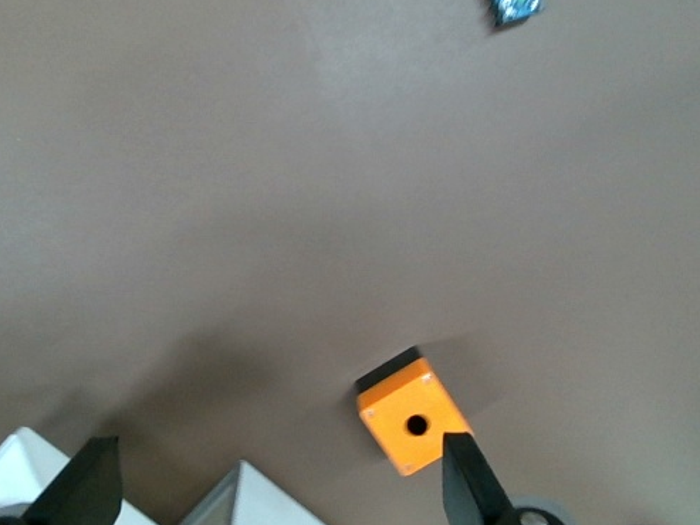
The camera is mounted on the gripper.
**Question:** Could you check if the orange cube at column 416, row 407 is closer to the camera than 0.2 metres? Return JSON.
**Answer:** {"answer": false}

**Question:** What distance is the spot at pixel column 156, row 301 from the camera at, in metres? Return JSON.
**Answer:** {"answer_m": 0.517}

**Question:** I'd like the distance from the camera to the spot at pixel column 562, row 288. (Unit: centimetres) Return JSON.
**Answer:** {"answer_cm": 54.2}

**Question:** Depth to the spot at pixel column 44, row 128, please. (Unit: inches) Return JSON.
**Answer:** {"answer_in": 18.6}

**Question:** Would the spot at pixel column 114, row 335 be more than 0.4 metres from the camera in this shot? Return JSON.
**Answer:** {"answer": true}

